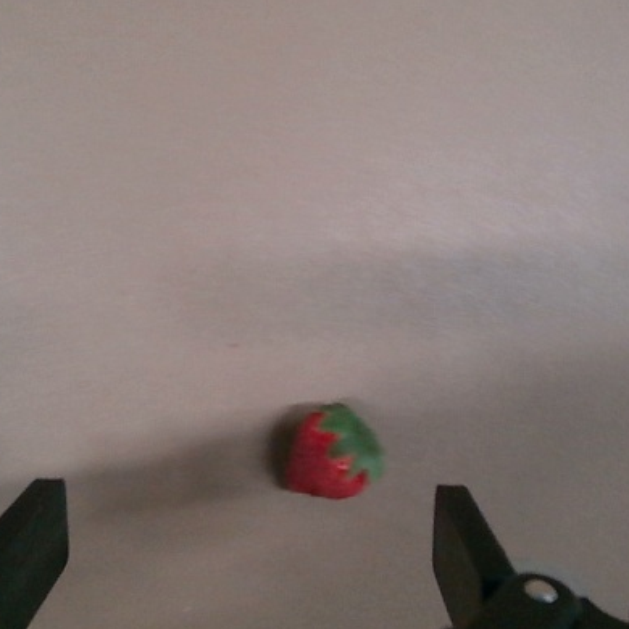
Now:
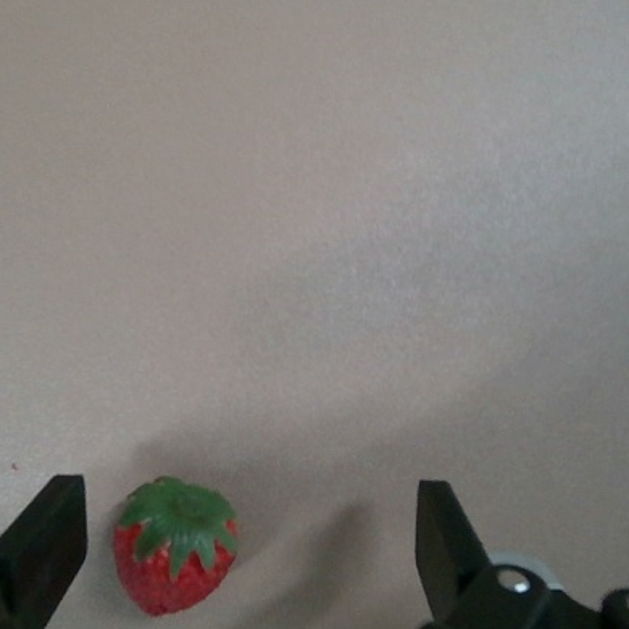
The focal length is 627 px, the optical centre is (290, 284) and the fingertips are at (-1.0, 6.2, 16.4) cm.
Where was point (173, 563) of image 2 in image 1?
[350, 470]
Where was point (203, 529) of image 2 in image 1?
[372, 456]
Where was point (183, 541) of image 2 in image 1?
[360, 458]
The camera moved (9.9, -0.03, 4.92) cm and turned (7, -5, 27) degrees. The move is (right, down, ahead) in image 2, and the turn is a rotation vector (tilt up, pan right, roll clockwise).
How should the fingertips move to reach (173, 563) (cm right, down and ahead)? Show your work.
In image 1: (350, 470)
Lens distortion: small
Without the rotation = (350, 470) rotated by (-7, 5, -27) degrees = (509, 494)
Parallax in x = 509 - 173 = 336 px
Pixels from centre = 509 - 290 = 219 px
Depth = (focal length · move right - pixels from centre · move ahead) / parallax = (627 · 9.9 - 219 · 4.92) / 336 = (6207.3 - 1077.48) / 336 = 5129.82 / 336 = 15.3 cm
Right of the camera = (x - centre x) · depth / focal length = (173 - 290) · 15.3 / 627 = -2.9 cm
Down from the camera = (y - centre y) · depth / focal length = (563 - 284) · 15.3 / 627 = 6.8 cm
From the fingertips = (right, down, depth) - fingertips = (-2.9, 6.8, 15.3) - (-1.0, 6.2, 16.4) = (-1.9, 0.6, -1.1) cm
Would the fingertips close on that exact spot? yes
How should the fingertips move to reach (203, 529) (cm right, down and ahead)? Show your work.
In image 1: (372, 456)
Lens distortion: small
Without the rotation = (372, 456) rotated by (-7, 5, -27) degrees = (523, 470)
Parallax in x = 523 - 203 = 320 px
Pixels from centre = 523 - 290 = 233 px
Depth = (focal length · move right - pixels from centre · move ahead) / parallax = (627 · 9.9 - 233 · 4.92) / 320 = (6207.3 - 1146.36) / 320 = 5060.94 / 320 = 15.8 cm
Right of the camera = (x - centre x) · depth / focal length = (203 - 290) · 15.8 / 627 = -2.2 cm
Down from the camera = (y - centre y) · depth / focal length = (529 - 284) · 15.8 / 627 = 6.2 cm
From the fingertips = (right, down, depth) - fingertips = (-2.2, 6.2, 15.8) - (-1.0, 6.2, 16.4) = (-1.2, 0.0, -0.6) cm
Would the fingertips close on that exact spot? yes
